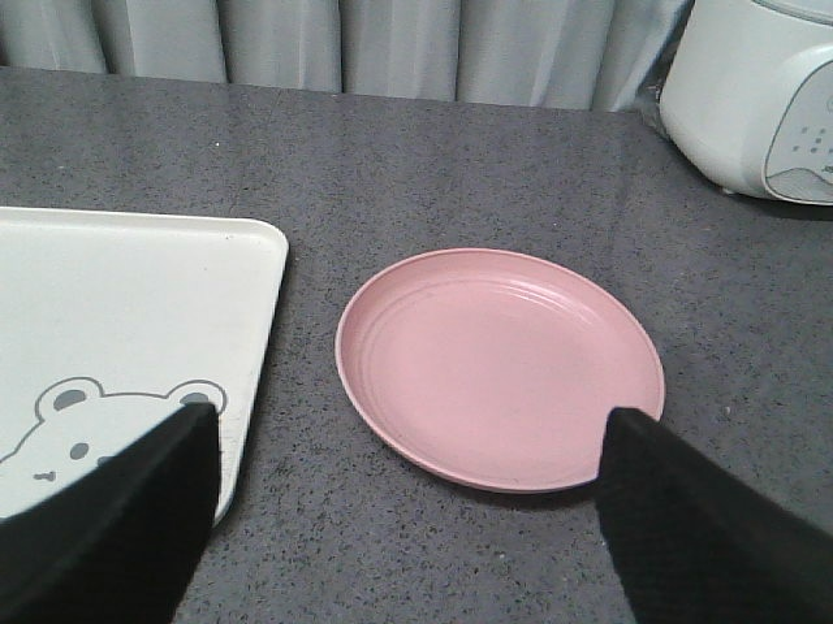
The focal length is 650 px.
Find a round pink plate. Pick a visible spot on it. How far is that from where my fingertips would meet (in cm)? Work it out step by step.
Where the fingertips would meet: pixel (414, 455), depth ≈ 12.0 cm
Round pink plate: pixel (487, 360), depth ≈ 41.1 cm
Ahead = object depth - fingertip depth = 41.1 - 12.0 = 29.1 cm
Right of the fingertips ≈ 4.7 cm
Down from the fingertips ≈ 1.3 cm
Distance = sqrt(ahead^2 + right^2 + down^2) = sqrt(29.1^2 + 4.7^2 + 1.3^2) = 29.5 cm
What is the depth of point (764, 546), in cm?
7.5
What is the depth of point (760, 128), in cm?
53.1
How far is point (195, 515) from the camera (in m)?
0.104
